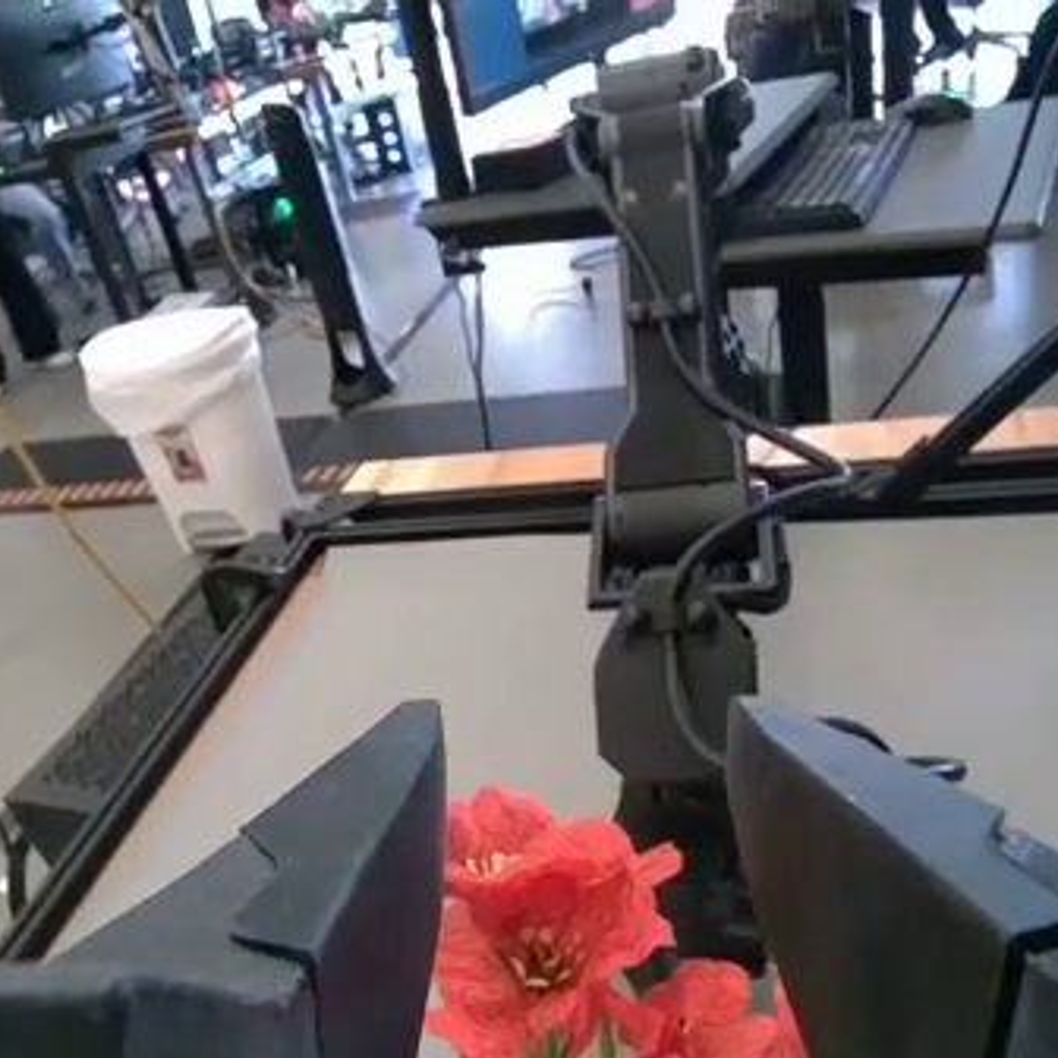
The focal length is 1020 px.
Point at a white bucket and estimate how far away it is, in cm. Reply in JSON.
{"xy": [193, 426], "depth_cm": 268.8}
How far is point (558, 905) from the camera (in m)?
0.13
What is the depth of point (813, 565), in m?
0.77
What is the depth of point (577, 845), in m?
0.13
